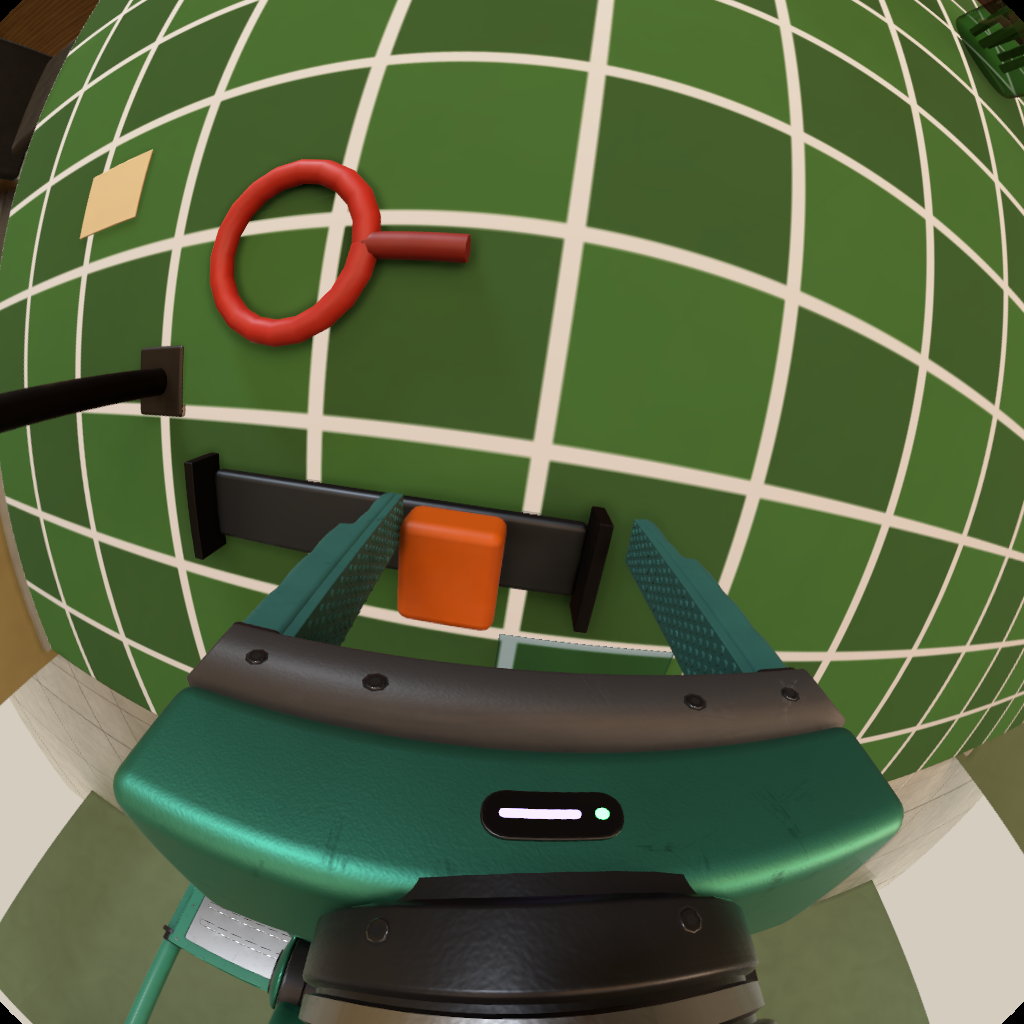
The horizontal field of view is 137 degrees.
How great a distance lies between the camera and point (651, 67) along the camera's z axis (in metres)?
0.14

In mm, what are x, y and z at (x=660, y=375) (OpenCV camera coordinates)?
(79, -73, 210)

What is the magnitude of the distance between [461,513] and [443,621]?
0.06 metres

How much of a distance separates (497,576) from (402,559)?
0.150 ft

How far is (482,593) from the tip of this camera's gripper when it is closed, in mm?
35

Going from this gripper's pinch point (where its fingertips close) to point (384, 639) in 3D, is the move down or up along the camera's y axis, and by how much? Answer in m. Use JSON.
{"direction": "down", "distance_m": 0.078}

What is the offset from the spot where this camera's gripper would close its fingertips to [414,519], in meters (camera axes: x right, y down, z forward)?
(-0.048, -0.005, -0.014)

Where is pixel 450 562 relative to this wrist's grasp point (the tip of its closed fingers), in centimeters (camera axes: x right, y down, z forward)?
(-3.1, 1.5, -1.3)

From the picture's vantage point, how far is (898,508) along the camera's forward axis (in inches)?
8.85

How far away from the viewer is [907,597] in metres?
0.25

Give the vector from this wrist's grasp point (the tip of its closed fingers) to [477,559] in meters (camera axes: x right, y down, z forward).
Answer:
(-0.019, 0.013, -0.014)

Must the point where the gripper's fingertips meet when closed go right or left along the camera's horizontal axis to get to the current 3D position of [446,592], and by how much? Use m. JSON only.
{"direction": "left", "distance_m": 0.034}

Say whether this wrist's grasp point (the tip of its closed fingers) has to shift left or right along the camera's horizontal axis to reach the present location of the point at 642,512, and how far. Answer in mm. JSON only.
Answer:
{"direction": "right", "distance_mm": 71}

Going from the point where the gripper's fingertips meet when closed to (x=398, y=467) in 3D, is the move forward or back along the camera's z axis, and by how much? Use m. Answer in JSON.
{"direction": "forward", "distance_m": 0.025}

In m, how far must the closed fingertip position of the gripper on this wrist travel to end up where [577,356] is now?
0.09

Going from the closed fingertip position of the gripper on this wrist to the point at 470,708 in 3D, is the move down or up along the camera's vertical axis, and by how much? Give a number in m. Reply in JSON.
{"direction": "down", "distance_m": 0.024}

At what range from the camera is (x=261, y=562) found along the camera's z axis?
0.26 m

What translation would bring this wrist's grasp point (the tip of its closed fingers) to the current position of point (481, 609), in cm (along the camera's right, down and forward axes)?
(-1.8, 3.9, -0.6)

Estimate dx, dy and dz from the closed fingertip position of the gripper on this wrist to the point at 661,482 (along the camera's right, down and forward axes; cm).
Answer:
(8.1, -2.5, 2.1)
